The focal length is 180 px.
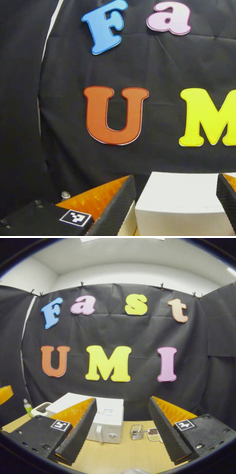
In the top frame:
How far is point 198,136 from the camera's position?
0.69 metres

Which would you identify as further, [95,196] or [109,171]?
[109,171]

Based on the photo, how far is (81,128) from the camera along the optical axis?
82.1 cm

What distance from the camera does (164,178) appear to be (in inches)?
22.33

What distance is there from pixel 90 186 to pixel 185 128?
573mm

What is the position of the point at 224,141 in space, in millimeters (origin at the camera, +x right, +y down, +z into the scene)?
(452, 128, 660)

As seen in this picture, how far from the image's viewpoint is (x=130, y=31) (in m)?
0.76

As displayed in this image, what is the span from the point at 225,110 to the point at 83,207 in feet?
2.44

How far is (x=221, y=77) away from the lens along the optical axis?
2.131 ft

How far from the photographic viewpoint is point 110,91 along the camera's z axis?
780 millimetres

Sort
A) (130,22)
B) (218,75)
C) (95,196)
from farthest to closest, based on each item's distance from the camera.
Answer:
(130,22) > (218,75) > (95,196)

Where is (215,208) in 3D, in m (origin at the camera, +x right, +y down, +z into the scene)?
(0.216, 0.274, 0.341)

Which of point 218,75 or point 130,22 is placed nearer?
point 218,75

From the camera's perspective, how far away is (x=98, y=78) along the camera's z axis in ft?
2.63

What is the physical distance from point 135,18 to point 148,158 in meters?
0.76

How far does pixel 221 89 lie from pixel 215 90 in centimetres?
2.7

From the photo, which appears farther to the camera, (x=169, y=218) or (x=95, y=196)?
(x=169, y=218)

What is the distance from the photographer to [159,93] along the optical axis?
0.73 metres

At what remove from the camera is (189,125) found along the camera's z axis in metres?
0.70

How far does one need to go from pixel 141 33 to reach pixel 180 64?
0.26 metres

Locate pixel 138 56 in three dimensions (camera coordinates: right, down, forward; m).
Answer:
(0.082, -0.314, 0.750)

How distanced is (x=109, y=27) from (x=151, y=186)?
2.641 ft

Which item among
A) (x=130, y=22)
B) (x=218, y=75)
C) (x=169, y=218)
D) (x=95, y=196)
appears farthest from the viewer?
(x=130, y=22)
